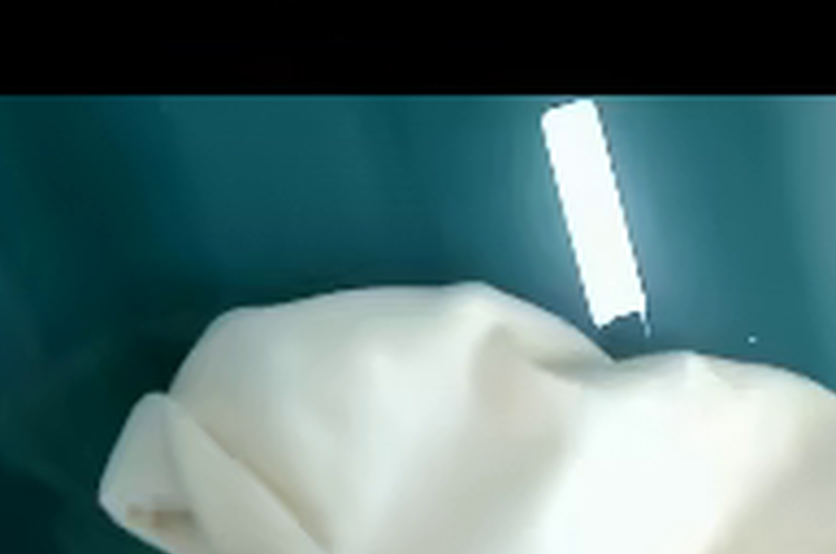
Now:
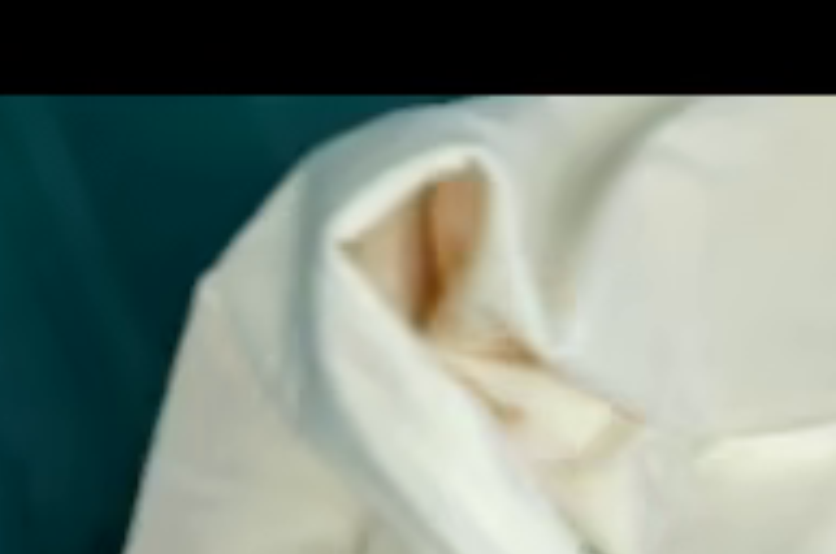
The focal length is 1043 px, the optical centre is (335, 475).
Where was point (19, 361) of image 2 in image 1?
out of view
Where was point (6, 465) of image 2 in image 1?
out of view
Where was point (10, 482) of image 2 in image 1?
out of view
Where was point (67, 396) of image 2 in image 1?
out of view
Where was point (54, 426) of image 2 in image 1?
out of view
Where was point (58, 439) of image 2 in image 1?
out of view
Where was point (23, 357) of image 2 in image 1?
out of view
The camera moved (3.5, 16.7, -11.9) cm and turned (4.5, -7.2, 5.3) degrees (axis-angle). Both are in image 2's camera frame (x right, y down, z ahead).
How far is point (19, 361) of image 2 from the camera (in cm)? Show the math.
In image 1: out of view, so can't triangulate
Depth by eye ≈ 36.8 cm
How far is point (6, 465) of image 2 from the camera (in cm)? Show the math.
In image 1: out of view, so can't triangulate
Depth by eye ≈ 36.5 cm
